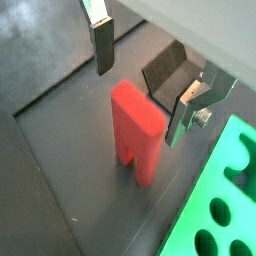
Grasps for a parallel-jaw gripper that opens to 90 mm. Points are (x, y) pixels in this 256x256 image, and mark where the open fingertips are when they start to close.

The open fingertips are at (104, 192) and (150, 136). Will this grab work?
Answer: No

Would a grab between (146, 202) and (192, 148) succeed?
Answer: No

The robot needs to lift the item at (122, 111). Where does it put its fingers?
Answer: [[120, 162], [166, 119]]

